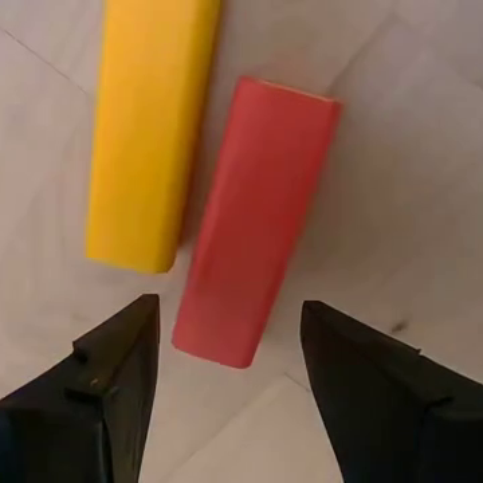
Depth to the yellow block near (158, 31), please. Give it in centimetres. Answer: 9.2cm
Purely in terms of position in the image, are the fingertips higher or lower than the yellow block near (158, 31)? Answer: lower
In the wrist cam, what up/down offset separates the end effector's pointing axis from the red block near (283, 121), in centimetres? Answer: 4.8cm up
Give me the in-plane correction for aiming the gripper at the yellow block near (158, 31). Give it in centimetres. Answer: 1.9cm to the left, 6.7cm up
